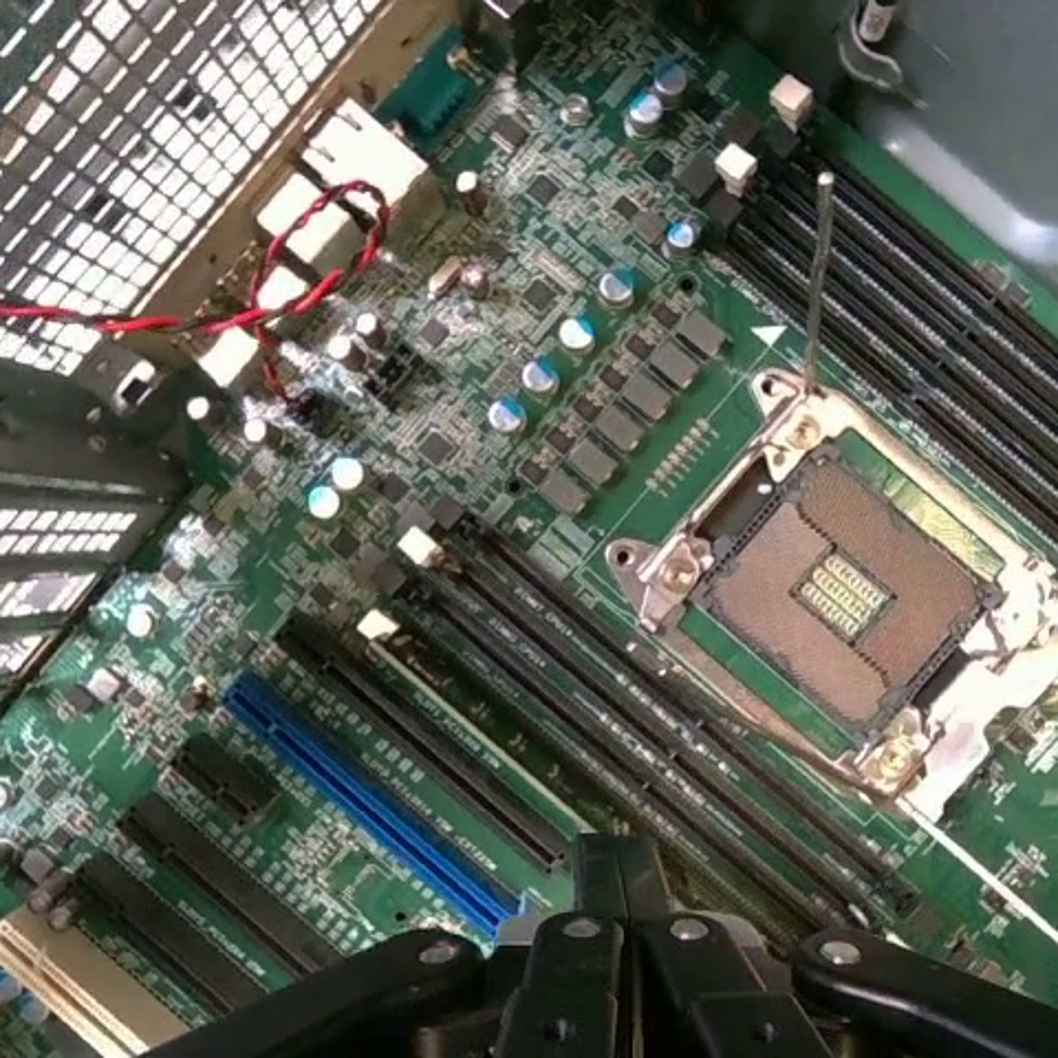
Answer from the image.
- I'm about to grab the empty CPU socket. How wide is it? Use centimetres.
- 6.0 cm.
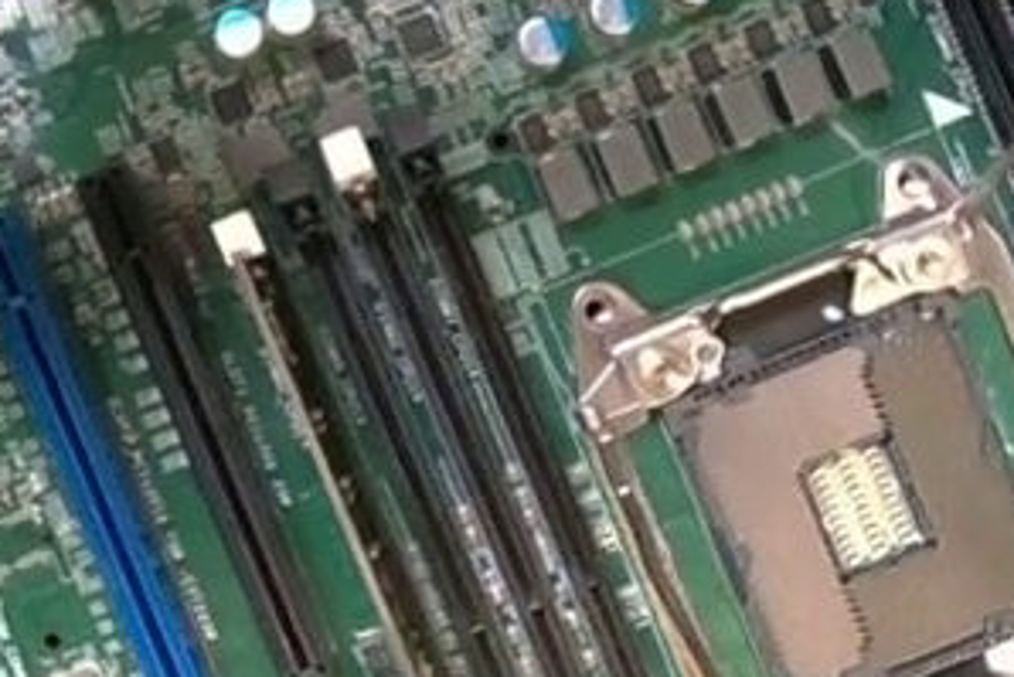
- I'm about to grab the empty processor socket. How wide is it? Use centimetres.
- 4.9 cm.
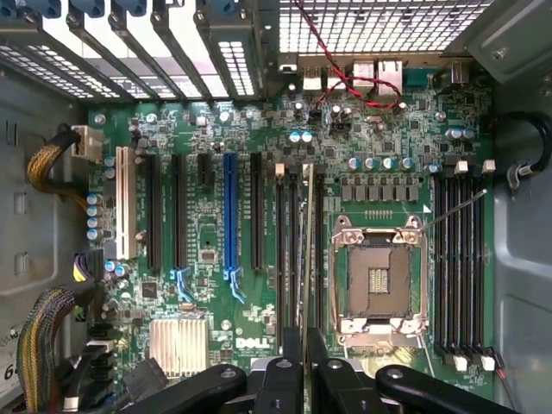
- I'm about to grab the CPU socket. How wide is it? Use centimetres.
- 7.7 cm.
